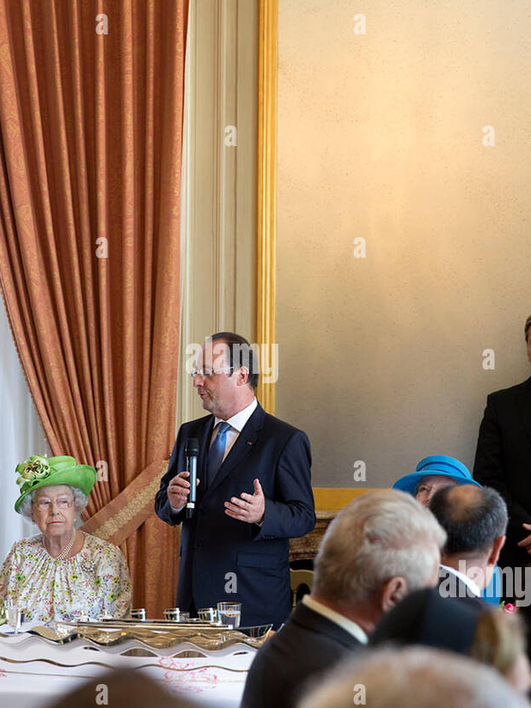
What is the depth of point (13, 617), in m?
3.559
